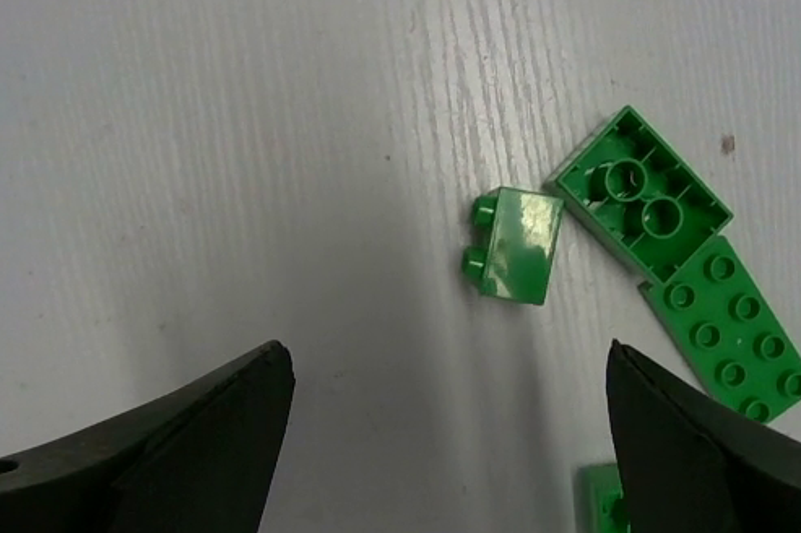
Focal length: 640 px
Should a centred tool travel towards or away from the left side of the frame to grab the dark green lego at (624, 184)? Return JSON. Answer: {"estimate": "away from"}
To tow the dark green lego at (624, 184) further from the centre of the photo, which side of it should the rope be tied to, left or right? Return JSON. Answer: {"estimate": "right"}
